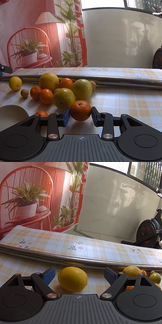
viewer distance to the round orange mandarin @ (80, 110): 12.1 cm
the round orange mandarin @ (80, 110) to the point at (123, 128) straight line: 6.6 cm
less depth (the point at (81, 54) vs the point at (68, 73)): The point at (68, 73)
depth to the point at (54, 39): 82.1 cm
